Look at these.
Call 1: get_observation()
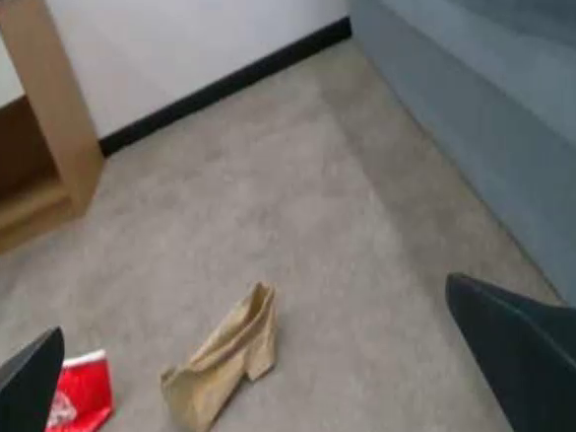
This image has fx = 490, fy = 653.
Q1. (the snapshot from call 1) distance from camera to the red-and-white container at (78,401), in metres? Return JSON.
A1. {"result_m": 0.634}

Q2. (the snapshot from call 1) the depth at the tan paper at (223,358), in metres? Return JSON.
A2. {"result_m": 0.613}

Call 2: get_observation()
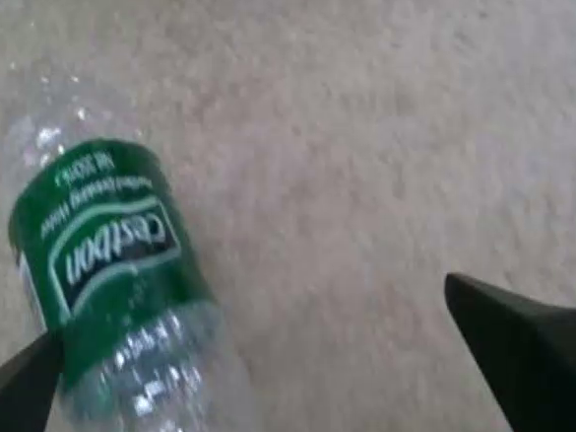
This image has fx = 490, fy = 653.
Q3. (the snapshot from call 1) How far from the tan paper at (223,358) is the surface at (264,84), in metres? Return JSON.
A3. {"result_m": 0.928}

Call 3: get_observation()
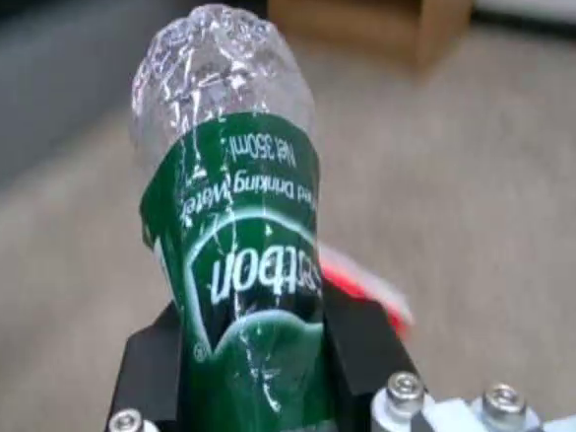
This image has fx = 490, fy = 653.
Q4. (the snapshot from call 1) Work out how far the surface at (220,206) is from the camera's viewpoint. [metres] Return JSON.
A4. {"result_m": 0.997}

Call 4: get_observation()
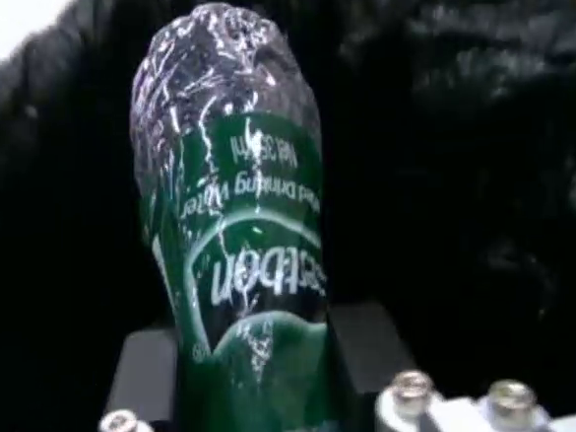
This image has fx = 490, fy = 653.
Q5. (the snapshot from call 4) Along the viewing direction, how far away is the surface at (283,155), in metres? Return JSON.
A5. {"result_m": 0.117}

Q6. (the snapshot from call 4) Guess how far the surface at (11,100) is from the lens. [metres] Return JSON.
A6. {"result_m": 0.162}

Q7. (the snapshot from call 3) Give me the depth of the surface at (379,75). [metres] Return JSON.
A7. {"result_m": 1.074}

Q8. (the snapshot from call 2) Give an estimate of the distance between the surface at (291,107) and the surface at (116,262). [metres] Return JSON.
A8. {"result_m": 0.122}

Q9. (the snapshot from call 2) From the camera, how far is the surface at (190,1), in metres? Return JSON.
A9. {"result_m": 0.258}

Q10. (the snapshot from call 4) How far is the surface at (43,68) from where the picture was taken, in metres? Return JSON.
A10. {"result_m": 0.160}

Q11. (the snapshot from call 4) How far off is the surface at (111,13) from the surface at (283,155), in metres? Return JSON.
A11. {"result_m": 0.081}

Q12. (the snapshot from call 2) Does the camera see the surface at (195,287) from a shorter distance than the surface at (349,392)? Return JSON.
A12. {"result": true}

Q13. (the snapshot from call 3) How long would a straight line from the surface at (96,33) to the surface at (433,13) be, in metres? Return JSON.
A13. {"result_m": 0.678}

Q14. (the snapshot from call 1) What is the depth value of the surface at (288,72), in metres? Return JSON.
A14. {"result_m": 1.429}

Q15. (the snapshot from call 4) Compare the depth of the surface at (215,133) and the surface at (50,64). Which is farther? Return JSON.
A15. {"result": "surface at (50,64)"}

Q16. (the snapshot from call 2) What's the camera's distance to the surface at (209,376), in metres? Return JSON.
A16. {"result_m": 0.153}

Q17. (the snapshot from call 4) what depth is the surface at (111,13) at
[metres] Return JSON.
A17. {"result_m": 0.157}

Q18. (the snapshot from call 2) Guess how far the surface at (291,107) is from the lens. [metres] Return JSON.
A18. {"result_m": 0.240}

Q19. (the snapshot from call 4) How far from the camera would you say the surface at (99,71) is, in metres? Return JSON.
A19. {"result_m": 0.162}

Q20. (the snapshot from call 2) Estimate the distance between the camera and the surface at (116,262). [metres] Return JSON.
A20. {"result_m": 0.144}

